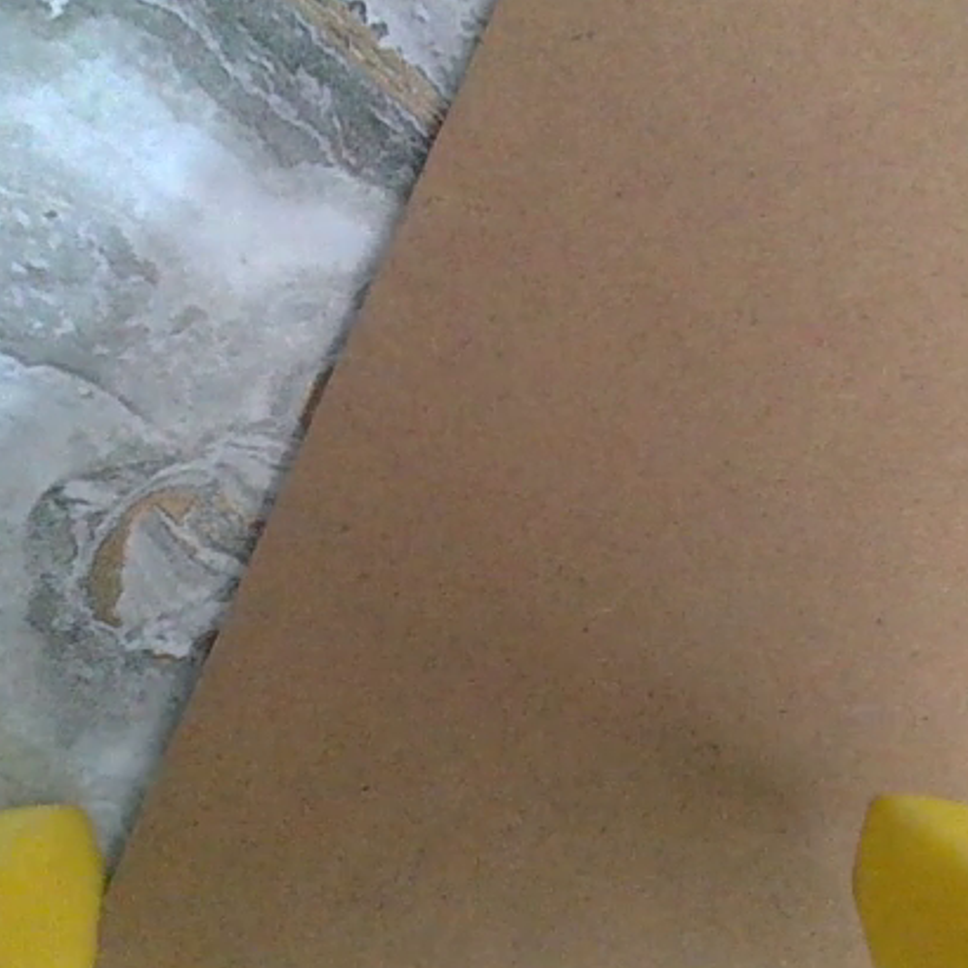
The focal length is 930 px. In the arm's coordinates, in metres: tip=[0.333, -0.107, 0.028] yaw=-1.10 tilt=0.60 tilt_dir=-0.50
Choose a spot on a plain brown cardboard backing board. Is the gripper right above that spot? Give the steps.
Plain brown cardboard backing board: at (742, 492)
Spot straight below the gripper: (424, 807)
Offset right in the image ≈ 0.039 m
Offset up in the image ≈ 0.034 m
Image right, in the arm's axes = (cos(yaw), sin(yaw)) = (cos(-1.10), sin(-1.10)) = (0.454, -0.891)
Image up, in the arm's axes = (-sin(yaw), cos(yaw)) = (0.891, 0.454)
Move = offset right × image right + offset up × image up = 0.039 × (0.454, -0.891) + 0.034 × (0.891, 0.454) = (0.048, -0.019) m
Goal = tip + move = (0.333, -0.107) + (0.048, -0.019) = (0.381, -0.126) m
Distance to move = √(0.048² + (-0.019)²) = 0.052 m
Lined up (within 0.02 m)? 0.052 ≥ 0.02, so no
